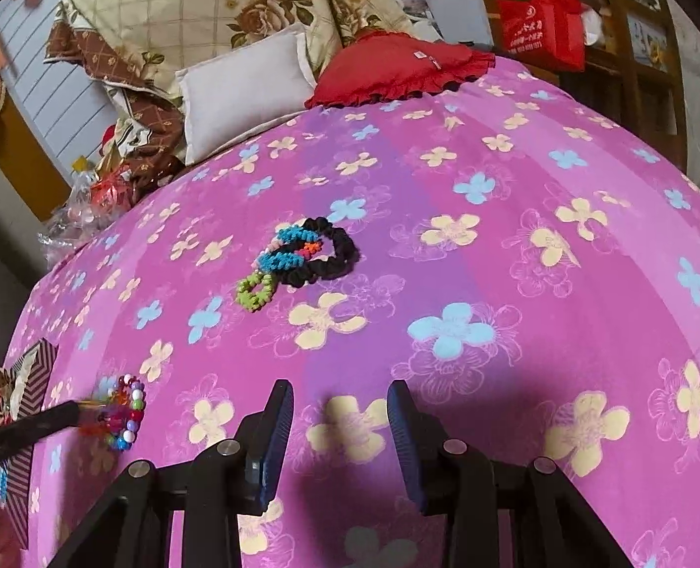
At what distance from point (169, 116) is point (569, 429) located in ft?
3.53

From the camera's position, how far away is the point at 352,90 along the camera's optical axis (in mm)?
506

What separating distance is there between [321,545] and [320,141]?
1.469 ft

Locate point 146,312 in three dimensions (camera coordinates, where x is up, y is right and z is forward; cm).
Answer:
(-2.6, -21.0, 26.6)

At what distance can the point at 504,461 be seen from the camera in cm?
10.5

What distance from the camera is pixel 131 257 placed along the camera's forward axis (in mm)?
375

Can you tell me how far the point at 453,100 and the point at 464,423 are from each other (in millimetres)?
439

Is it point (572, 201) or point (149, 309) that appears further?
point (149, 309)

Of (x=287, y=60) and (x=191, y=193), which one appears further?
(x=287, y=60)

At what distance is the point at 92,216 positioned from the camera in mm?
702

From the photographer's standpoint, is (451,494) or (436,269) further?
(436,269)

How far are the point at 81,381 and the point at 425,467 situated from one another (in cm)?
37.2

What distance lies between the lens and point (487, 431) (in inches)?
4.61

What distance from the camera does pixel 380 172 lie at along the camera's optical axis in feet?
0.96

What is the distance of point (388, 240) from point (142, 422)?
23.5 cm

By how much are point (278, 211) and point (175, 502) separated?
28.1 cm

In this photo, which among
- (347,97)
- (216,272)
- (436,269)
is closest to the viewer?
(436,269)

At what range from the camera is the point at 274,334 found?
0.19 m

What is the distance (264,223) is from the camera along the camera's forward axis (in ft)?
0.96

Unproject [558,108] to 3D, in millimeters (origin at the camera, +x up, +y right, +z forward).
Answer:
(269, 311, 318)

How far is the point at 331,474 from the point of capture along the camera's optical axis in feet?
0.41

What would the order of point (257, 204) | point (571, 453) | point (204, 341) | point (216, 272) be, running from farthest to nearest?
point (257, 204)
point (216, 272)
point (204, 341)
point (571, 453)

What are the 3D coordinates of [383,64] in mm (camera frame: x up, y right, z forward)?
(426, 70, 474)
